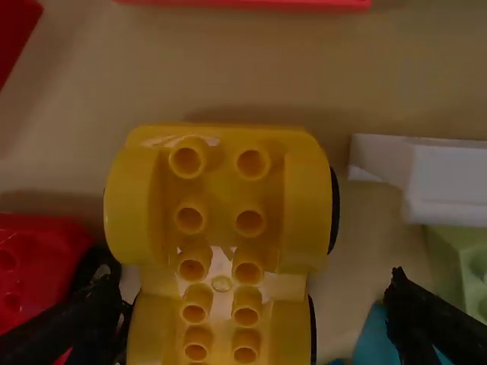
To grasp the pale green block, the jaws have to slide right.
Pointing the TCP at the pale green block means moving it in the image up.
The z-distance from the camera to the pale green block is 8.9 cm.
